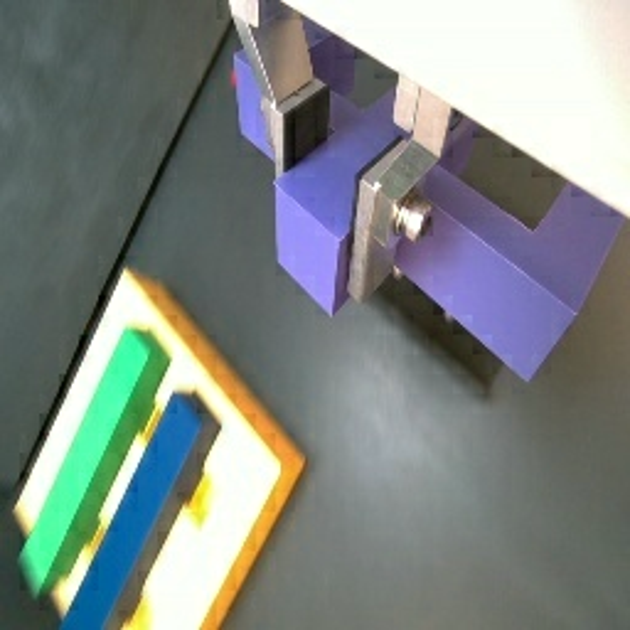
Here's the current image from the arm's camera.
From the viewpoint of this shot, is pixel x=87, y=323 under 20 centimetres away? no
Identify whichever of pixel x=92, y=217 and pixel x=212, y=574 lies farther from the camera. pixel x=92, y=217
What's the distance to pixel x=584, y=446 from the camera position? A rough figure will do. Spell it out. twenty-seven centimetres
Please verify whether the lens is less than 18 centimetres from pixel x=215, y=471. no
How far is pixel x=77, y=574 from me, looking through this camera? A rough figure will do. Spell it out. thirty-eight centimetres
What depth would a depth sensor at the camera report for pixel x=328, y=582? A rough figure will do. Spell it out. thirty-three centimetres
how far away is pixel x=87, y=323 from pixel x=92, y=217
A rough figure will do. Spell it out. ten centimetres
